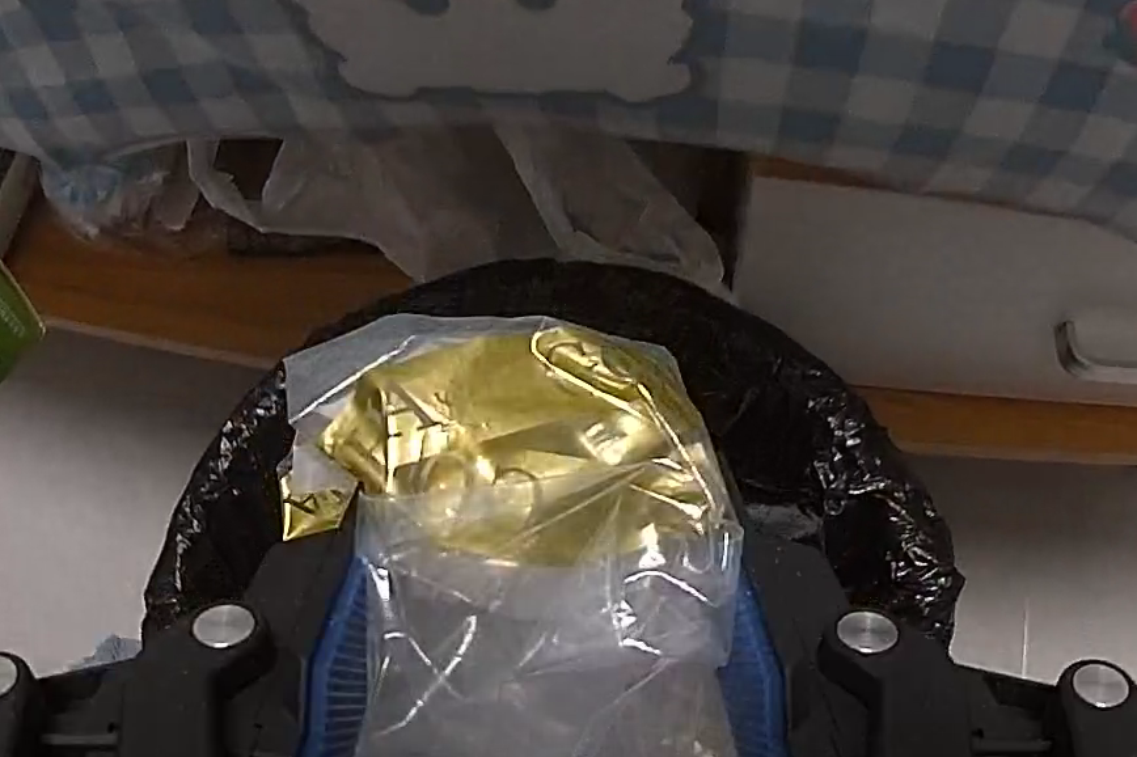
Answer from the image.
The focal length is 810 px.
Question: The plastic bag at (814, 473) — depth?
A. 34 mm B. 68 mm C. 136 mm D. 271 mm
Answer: D

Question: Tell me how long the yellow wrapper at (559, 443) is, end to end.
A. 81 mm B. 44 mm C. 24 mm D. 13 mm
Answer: B

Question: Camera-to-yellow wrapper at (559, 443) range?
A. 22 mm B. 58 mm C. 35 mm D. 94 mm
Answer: D

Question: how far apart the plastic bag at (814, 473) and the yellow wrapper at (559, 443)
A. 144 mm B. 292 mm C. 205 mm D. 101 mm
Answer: C

